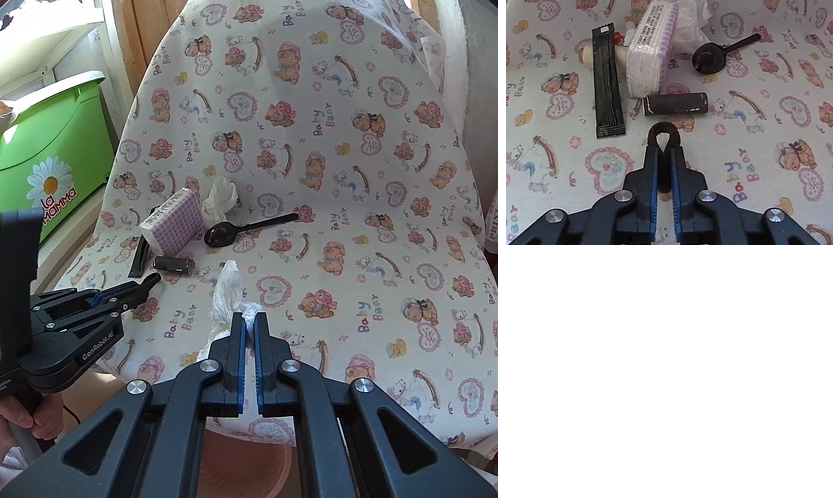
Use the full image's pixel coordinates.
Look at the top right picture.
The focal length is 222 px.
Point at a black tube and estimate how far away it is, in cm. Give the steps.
Position in the image: (676, 103)
Opposite edges: (643, 105), (708, 102)
Size in the image = sqrt((708 - 643)^2 + (105 - 102)^2) = 65 px
Real size: about 4.9 cm
Depth = focal length * real size / size in the image = 222 * 4.9 / 65 = 16.7 cm
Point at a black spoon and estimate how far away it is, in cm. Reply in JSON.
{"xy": [710, 62], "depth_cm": 20.5}
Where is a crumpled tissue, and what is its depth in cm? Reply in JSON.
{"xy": [691, 20], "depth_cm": 20.6}
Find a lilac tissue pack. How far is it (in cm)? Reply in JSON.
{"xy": [652, 50], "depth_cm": 14.2}
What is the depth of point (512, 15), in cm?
16.8
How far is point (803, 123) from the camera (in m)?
0.169
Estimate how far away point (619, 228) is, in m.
0.066
